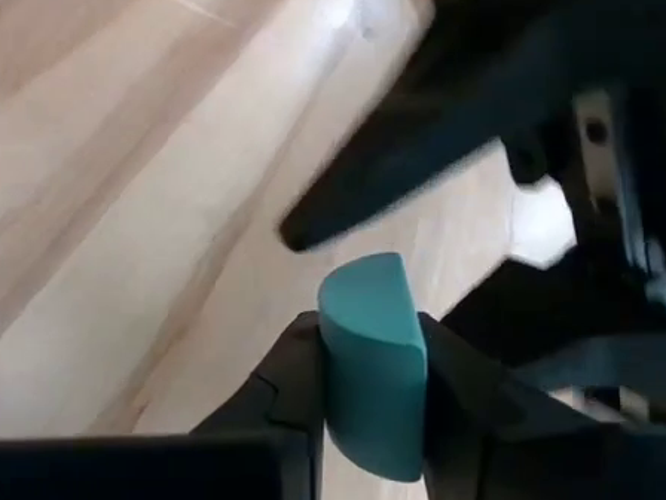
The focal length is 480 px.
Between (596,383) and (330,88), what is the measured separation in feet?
0.709

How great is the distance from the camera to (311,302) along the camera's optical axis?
0.707ft

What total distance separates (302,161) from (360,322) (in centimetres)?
17.4

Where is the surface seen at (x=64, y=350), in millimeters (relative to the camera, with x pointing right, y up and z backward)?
(-80, -30, -139)

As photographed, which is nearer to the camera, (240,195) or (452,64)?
(452,64)

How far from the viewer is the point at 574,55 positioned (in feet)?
0.287

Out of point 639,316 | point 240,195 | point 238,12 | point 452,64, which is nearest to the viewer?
point 452,64

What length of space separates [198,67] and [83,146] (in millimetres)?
72

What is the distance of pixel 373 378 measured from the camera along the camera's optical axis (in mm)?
77

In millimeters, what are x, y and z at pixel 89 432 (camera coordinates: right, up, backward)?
(-71, -53, -137)

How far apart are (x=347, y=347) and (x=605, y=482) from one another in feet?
0.146

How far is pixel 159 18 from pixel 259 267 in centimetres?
11.8

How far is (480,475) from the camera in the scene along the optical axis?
0.058 metres

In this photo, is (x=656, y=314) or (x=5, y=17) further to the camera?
(x=5, y=17)

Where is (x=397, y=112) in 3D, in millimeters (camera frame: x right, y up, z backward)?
(13, 27, -95)

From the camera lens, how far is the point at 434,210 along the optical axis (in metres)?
0.319

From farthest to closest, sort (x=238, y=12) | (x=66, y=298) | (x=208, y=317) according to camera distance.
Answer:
(x=238, y=12), (x=208, y=317), (x=66, y=298)

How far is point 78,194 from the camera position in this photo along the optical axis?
0.514ft

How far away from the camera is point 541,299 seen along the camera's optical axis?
0.132 meters

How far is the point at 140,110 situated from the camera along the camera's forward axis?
0.606 feet

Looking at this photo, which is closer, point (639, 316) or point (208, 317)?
point (639, 316)

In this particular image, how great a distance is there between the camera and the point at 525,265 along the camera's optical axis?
14.9cm

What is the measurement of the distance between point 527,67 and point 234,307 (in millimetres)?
135
